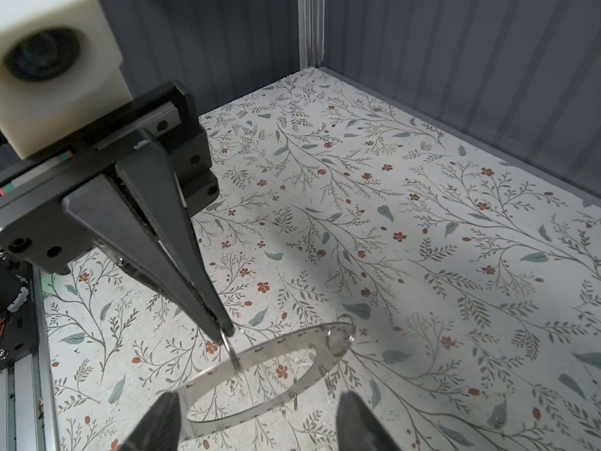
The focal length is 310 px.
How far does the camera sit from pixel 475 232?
454 millimetres

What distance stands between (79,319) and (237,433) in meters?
0.26

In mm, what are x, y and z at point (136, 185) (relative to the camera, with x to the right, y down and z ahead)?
(-68, -15, 119)

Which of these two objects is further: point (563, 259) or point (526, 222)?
point (526, 222)

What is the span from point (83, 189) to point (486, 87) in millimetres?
630

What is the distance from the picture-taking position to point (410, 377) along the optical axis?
0.33 m

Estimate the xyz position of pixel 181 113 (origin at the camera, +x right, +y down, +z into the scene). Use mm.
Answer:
(-61, -52, 149)

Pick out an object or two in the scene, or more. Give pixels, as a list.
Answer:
- keyring (288,343)

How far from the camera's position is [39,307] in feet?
1.27

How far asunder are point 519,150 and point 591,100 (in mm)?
108

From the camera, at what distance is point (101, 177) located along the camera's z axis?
115 mm

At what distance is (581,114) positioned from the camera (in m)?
0.49

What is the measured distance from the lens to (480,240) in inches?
17.56

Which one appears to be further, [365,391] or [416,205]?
[416,205]

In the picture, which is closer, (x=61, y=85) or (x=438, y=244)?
(x=61, y=85)

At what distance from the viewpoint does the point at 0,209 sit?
0.10 metres

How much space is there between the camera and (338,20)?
2.464ft

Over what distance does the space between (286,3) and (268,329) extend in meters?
0.71
